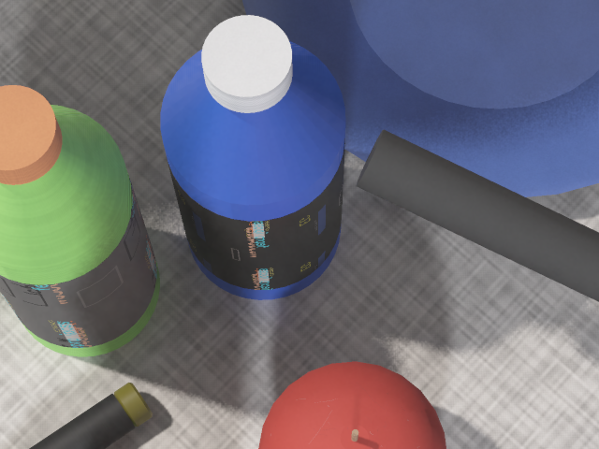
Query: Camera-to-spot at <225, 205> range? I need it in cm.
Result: 54
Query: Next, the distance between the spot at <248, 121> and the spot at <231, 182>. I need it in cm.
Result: 3
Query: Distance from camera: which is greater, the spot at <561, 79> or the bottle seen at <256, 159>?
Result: spot at <561, 79>
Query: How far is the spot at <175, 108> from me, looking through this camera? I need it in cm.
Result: 53
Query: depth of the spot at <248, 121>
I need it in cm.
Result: 51
